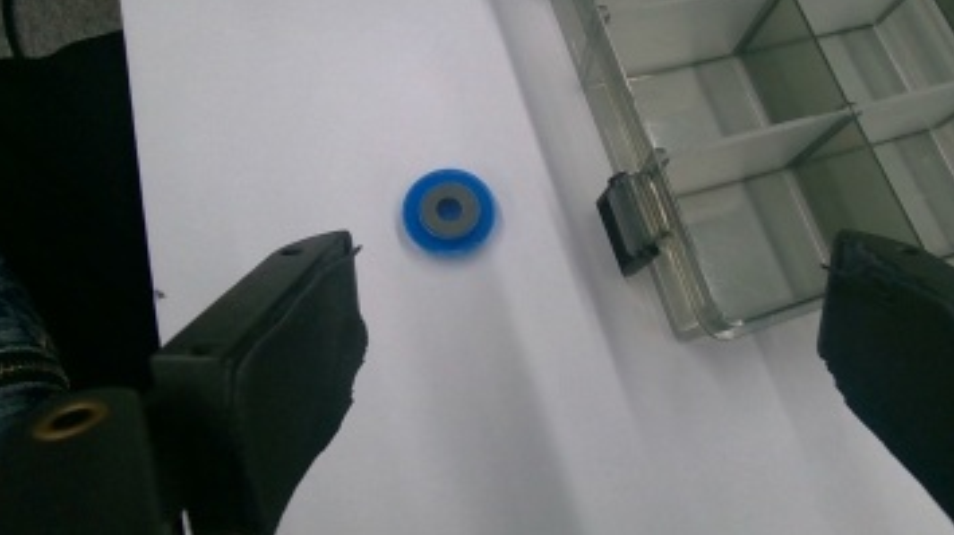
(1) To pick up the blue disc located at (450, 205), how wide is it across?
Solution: 2.8 cm.
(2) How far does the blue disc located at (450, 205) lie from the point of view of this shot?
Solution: 18.6 cm.
